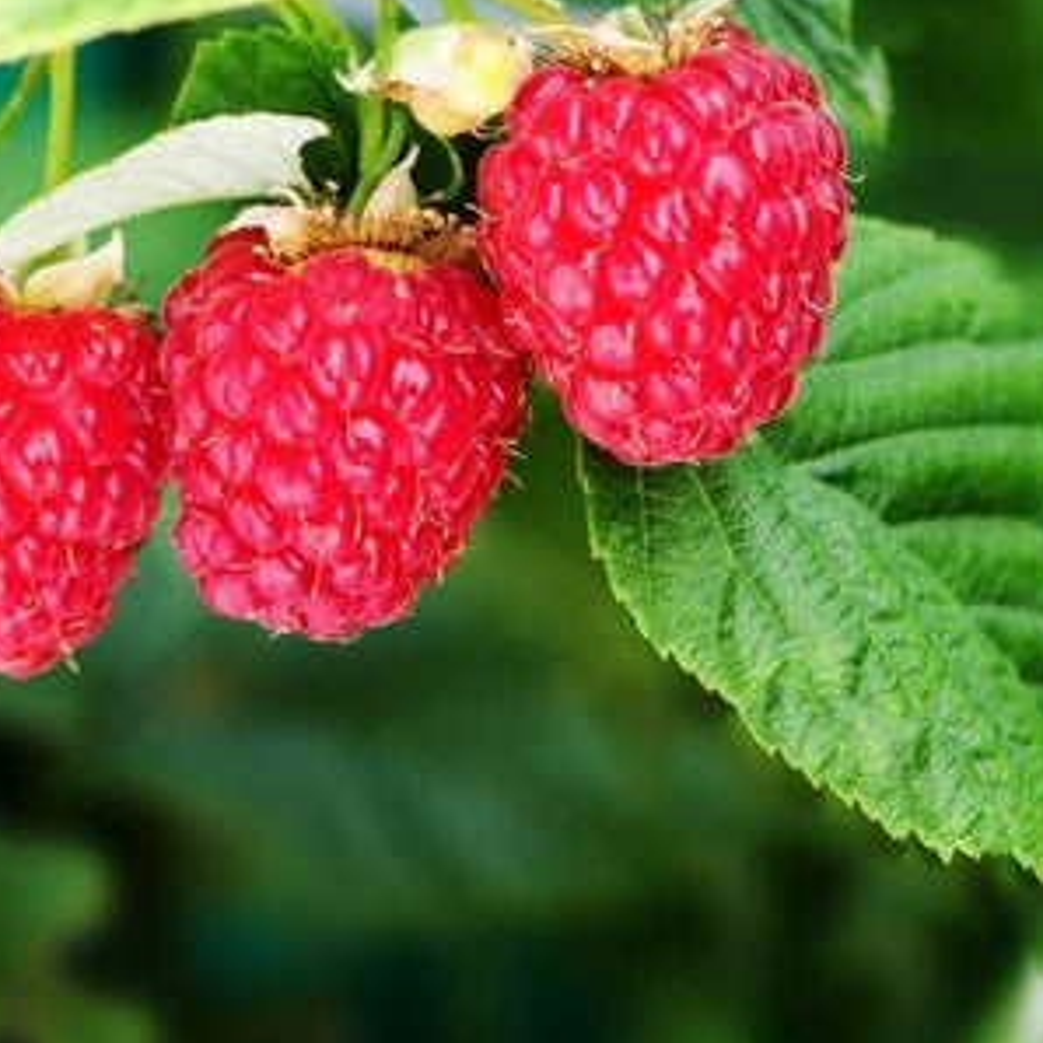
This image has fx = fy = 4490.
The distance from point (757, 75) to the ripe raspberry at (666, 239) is 1.1cm.
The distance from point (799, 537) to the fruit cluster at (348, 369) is 3.2cm.
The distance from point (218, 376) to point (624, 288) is 2.3cm.
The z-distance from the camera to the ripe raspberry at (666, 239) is 24.3cm.
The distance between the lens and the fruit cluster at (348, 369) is 24.8cm.
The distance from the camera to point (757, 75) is 24.6cm.
